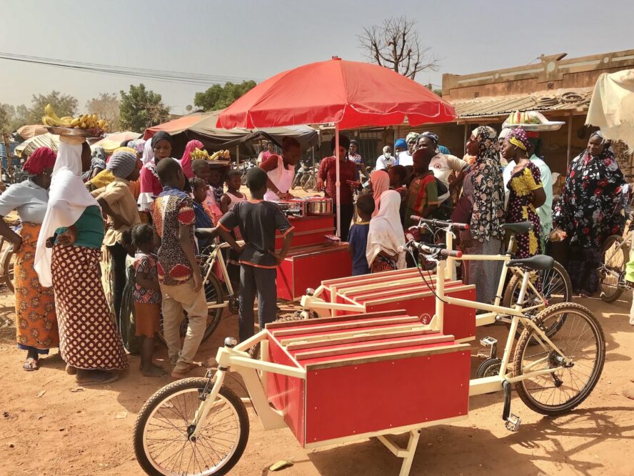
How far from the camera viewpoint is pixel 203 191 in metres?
5.97

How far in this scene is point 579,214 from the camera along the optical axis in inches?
280

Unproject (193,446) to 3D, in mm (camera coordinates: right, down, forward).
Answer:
(-756, 1271, 3230)

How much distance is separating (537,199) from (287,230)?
111 inches

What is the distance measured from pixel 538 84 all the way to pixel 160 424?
707 inches

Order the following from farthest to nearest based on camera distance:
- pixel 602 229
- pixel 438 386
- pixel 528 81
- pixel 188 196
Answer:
1. pixel 528 81
2. pixel 602 229
3. pixel 188 196
4. pixel 438 386

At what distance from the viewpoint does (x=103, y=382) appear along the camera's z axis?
4.73 metres

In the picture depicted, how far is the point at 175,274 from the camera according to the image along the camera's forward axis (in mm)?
4410

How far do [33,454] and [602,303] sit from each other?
672 centimetres

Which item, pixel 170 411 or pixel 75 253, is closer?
pixel 170 411

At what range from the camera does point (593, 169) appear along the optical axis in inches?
274

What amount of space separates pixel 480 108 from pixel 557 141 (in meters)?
2.64

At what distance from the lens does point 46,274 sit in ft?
15.2

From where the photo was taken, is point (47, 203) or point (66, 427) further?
point (47, 203)

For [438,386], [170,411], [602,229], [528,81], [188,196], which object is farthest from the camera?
[528,81]

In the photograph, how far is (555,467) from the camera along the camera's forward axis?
10.9 feet

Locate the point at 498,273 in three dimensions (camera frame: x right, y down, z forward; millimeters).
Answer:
(1942, 377, 5580)

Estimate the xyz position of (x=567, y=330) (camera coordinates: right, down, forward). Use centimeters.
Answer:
(199, 73, 413)

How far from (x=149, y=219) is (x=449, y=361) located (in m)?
4.20

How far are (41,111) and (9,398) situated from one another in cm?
8330

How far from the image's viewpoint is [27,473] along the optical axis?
3436 mm

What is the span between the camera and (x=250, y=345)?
3117 millimetres
